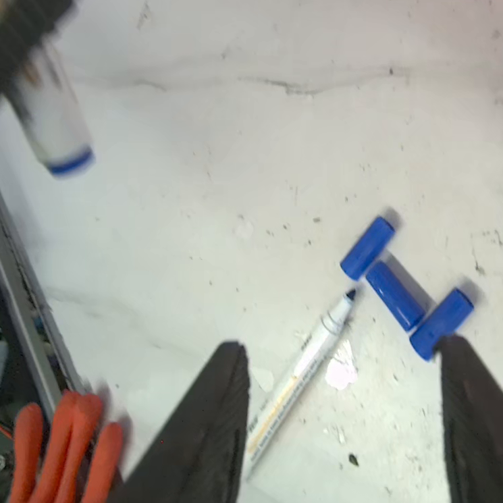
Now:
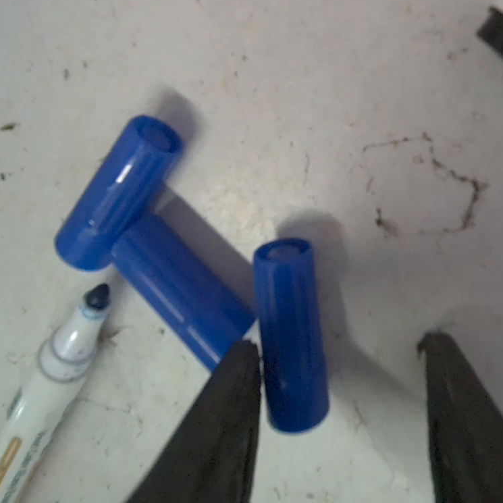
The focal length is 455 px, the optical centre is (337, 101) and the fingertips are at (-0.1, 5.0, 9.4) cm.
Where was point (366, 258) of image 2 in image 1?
[471, 284]
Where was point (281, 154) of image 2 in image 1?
[436, 237]
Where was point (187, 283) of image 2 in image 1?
[395, 293]
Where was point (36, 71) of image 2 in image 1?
[333, 197]
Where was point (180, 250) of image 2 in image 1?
[392, 278]
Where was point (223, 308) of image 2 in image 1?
[409, 306]
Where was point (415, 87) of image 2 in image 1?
[492, 211]
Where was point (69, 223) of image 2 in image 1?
[346, 258]
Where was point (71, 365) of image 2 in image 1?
[336, 325]
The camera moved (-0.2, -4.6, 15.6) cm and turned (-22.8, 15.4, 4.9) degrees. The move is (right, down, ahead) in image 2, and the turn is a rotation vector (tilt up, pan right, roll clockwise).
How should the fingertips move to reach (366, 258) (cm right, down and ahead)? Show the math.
Match in image 1: (471, 284)
Lens distortion: small
With the camera's turn undone = (471, 284) rotated by (22.8, -15.4, -4.9) degrees = (345, 84)
Shift in y = 84 − 258 = -174 px
Pixels from centre = 84 − 101 = -17 px
Depth = (focal length × move down − pixels from centre × move ahead) ÷ shift = (455 × (-4.6) − (-17) × 15.6) ÷ (-174) = (-2093 − (-265.2)) ÷ (-174) = -1827.8 ÷ (-174) = 10.5 cm
Right of the camera ≈ 0.7 cm
Down from the camera ≈ 3.4 cm
From the fingertips = (right, down, depth) − fingertips = (0.7, 3.4, 10.5) − (-0.1, 5.0, 9.4) = (0.8, -1.6, 1.1) cm
Between the fingers? no
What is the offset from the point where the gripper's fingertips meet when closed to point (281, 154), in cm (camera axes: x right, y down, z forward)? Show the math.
Match in image 1: (436, 237)
Lens distortion: small, but non-square pixels can throw off triangulation
Depth by eye ≈ 10.1 cm
Right of the camera = (x − centre x) × depth ÷ focal length = (281 − 337) × 10.1 ÷ 455 = -1.2 cm
Down from the camera = (y − centre y) × depth ÷ focal length = (154 − 101) × 10.1 ÷ 455 = 1.2 cm
From the fingertips = (right, down, depth) − fingertips = (-1.2, 1.2, 10.1) − (-0.1, 5.0, 9.4) = (-1.1, -3.8, 0.7) cm
Between the fingers? no
